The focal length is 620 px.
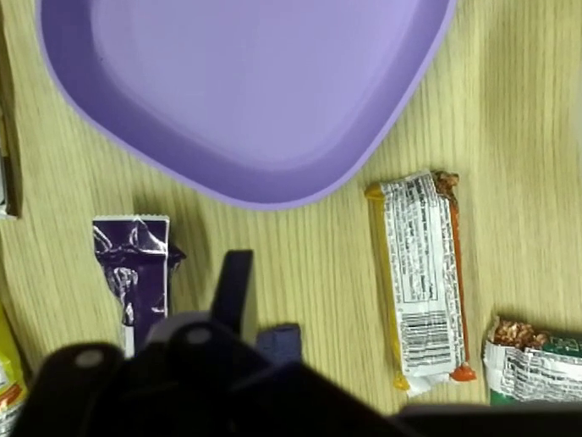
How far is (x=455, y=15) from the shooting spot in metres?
0.310

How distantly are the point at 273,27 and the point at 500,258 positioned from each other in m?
0.177

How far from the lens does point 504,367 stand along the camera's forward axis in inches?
13.71

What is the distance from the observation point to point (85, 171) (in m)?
0.353

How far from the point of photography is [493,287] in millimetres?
347

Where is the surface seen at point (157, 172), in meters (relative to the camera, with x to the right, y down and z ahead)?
(-0.075, -0.026, 0.349)

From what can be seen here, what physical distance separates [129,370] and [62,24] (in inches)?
10.01

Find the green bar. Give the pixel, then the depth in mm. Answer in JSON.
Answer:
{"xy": [570, 378], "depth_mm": 332}

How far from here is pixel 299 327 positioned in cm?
36.5

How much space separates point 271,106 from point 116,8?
0.096 meters

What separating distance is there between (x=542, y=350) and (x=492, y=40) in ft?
0.549

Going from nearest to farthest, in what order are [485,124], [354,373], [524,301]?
[485,124] < [524,301] < [354,373]

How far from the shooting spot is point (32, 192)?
360 mm

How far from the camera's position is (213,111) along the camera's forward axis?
33.5cm

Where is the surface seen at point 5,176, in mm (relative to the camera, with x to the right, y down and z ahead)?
(-159, -24, 348)

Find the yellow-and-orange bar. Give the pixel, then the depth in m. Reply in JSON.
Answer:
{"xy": [423, 284], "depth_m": 0.323}

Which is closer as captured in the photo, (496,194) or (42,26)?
(42,26)

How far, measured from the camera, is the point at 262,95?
33.0 cm

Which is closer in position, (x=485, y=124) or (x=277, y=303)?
(x=485, y=124)
